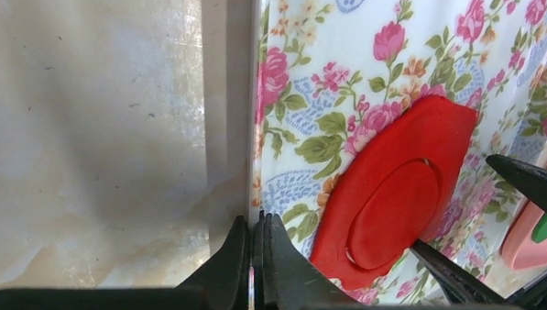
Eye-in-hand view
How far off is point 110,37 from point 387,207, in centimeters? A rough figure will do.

15 centimeters

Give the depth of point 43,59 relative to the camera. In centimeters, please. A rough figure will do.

9 centimeters

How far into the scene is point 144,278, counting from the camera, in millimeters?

137 millimeters

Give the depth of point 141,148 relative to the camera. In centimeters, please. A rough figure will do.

12 centimeters

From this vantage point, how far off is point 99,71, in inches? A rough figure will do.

4 inches

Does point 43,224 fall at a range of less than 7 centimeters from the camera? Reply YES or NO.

NO

